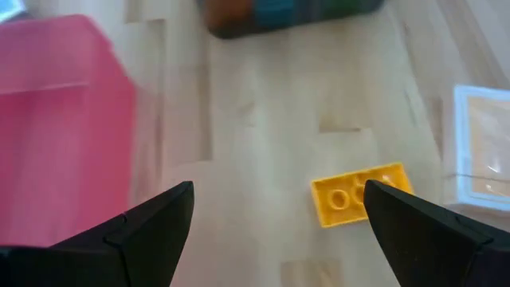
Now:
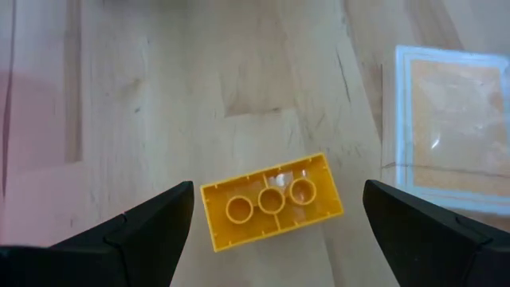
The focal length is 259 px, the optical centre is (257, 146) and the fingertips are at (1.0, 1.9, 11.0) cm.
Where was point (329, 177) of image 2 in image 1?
[406, 181]
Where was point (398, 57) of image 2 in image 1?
[456, 95]
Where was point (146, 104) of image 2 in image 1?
[258, 121]
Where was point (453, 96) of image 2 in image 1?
[503, 125]
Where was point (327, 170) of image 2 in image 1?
[404, 175]
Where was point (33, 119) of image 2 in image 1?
[177, 127]
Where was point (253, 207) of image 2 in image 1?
[349, 199]
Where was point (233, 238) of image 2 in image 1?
[334, 220]
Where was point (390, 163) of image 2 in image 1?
[450, 173]
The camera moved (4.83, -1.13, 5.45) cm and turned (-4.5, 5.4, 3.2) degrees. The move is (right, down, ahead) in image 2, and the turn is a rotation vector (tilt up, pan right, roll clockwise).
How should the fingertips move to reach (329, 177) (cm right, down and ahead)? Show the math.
In image 1: (406, 181)
Lens distortion: small
Without the rotation = (406, 181) rotated by (4.5, -5.4, -3.2) degrees = (375, 152)
Shift in x = 375 - 329 = 46 px
Pixels from centre = 375 - 257 = 118 px
Depth = (focal length * move right - pixels from centre * move ahead) / shift = (259 * 4.83 - 118 * 5.45) / 46 = (1250.97 - 643.1) / 46 = 607.87 / 46 = 13.2 cm
Right of the camera = (x - centre x) * depth / focal length = (329 - 257) * 13.2 / 259 = 3.7 cm
Down from the camera = (y - centre y) * depth / focal length = (177 - 146) * 13.2 / 259 = 1.6 cm
From the fingertips = (right, down, depth) - fingertips = (3.7, 1.6, 13.2) - (1.0, 1.9, 11.0) = (2.7, -0.3, 2.2) cm
Would closing now pinch that exact spot? no
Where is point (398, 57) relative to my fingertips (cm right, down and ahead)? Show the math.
In image 1: (456, 95)
Lens distortion: small, but the point shifts too little to triangulate reliably
Depth ~ 14.7 cm
Right of the camera = (x - centre x) * depth / focal length = (398 - 257) * 14.7 / 259 = 8.0 cm
Down from the camera = (y - centre y) * depth / focal length = (57 - 146) * 14.7 / 259 = -5.1 cm
From the fingertips = (right, down, depth) - fingertips = (8.0, -5.1, 14.7) - (1.0, 1.9, 11.0) = (7.0, -7.0, 3.7) cm
Would closing now pinch that exact spot? no
